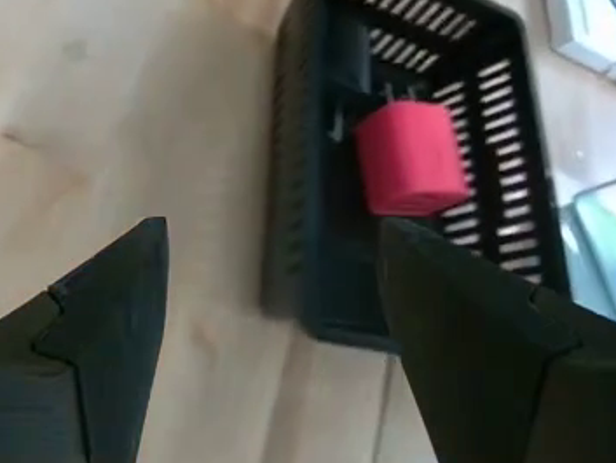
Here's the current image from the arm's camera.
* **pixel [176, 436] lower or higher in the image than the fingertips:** lower
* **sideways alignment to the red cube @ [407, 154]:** 5.8 centimeters to the right
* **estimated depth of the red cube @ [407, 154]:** 22.2 centimeters
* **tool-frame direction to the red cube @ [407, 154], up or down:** down
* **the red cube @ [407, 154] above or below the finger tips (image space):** above
